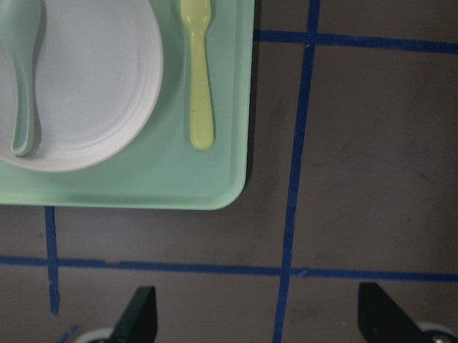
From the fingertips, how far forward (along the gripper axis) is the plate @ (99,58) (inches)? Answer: 5.9 inches.
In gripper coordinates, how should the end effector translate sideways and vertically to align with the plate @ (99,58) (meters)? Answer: 0.130 meters left, 0.144 meters up.
